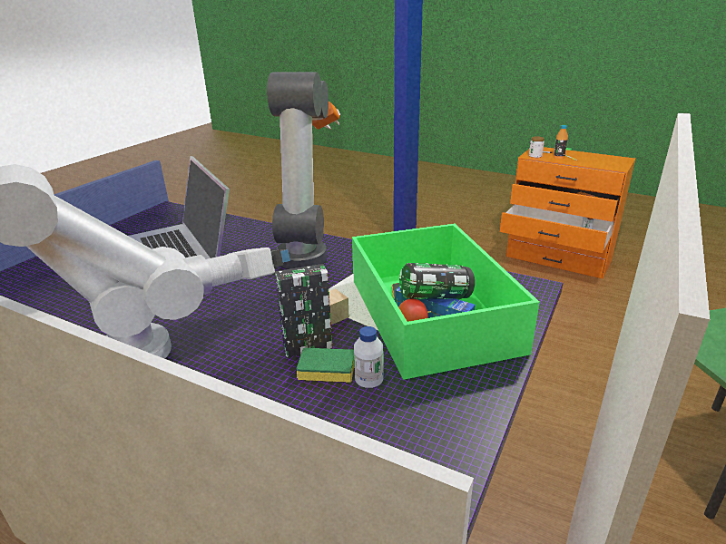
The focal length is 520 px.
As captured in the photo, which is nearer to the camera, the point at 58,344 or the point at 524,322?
the point at 58,344

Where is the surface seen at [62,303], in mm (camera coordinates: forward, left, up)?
(1208, 705, -73)

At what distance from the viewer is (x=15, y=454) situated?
1.215m

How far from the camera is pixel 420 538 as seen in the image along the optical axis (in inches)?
24.03

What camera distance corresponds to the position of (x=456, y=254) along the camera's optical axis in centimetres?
126.4

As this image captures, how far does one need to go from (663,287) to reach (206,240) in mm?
1123

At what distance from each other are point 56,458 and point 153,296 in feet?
1.582

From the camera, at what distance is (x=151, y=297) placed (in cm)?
91.1

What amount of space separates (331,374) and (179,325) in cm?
39.2

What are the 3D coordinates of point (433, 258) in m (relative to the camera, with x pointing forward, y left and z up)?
(1.286, -0.175, 0.033)

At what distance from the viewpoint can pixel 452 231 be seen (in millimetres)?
1264

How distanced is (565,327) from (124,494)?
2.062 metres

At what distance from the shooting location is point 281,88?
119.6cm

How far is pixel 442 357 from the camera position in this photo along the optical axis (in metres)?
0.943

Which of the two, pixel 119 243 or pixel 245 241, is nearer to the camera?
pixel 119 243

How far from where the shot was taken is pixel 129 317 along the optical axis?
0.931m

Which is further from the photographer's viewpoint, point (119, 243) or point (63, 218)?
point (119, 243)
